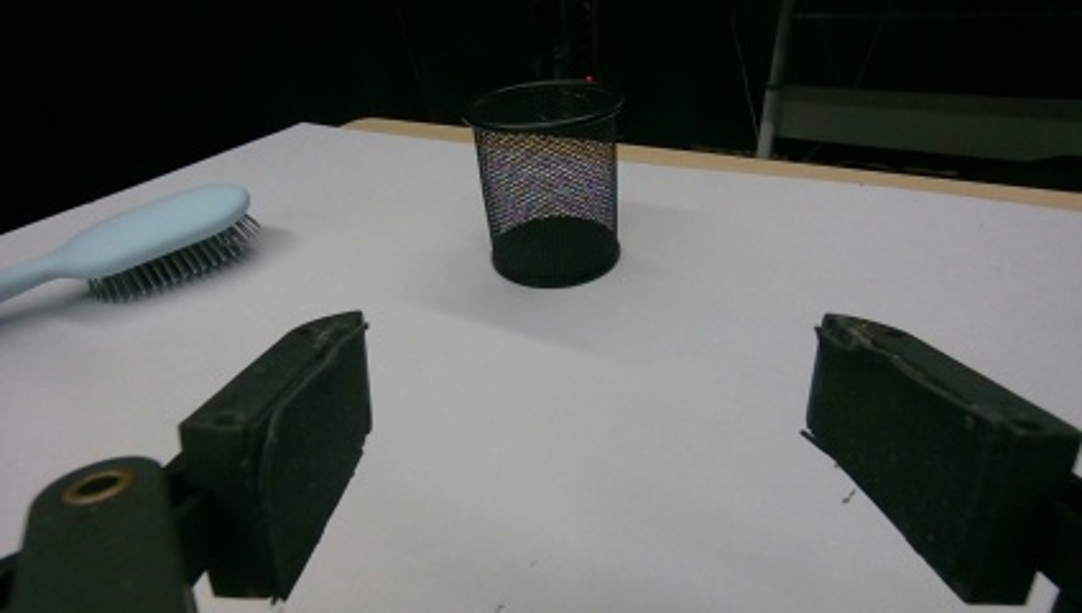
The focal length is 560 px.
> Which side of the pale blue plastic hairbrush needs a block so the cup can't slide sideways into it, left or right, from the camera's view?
right
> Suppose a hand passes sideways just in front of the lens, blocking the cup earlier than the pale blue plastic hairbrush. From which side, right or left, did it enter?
right
